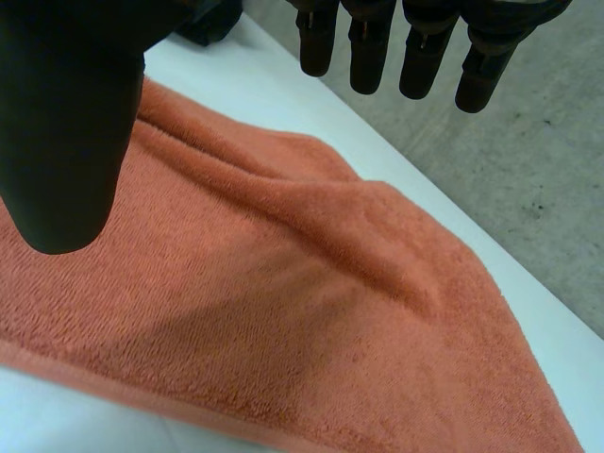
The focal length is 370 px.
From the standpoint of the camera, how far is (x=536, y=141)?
52.2 centimetres

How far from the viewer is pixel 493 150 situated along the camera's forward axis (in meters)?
0.561

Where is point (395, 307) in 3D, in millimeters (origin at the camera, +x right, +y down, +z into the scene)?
(78, 68, 299)

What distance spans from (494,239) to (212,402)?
53.1cm

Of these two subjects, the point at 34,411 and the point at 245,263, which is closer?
the point at 34,411

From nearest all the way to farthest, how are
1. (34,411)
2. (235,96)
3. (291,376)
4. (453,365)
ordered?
1. (34,411)
2. (291,376)
3. (453,365)
4. (235,96)

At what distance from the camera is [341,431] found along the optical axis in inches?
7.86

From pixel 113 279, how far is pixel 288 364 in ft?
0.358

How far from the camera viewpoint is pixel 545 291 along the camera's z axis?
528 millimetres

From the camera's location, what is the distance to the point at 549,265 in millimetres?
535

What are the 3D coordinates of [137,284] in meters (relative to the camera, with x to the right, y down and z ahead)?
(-0.090, 0.034, 0.207)

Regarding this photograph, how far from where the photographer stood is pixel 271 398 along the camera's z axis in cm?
19.6

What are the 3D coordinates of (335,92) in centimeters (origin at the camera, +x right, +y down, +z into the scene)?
(7.1, -25.5, 72.0)

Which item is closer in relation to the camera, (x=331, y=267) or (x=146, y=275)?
(x=146, y=275)

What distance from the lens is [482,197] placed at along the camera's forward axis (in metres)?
0.580

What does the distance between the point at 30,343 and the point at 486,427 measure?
0.918 feet

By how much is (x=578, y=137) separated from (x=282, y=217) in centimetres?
44.6

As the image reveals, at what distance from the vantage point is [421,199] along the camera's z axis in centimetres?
53.8

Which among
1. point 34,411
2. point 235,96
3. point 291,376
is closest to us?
point 34,411

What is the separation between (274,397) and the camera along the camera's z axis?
197 millimetres

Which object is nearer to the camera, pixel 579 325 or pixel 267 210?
pixel 267 210

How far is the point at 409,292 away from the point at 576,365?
0.830 feet

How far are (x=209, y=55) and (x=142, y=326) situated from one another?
441 millimetres
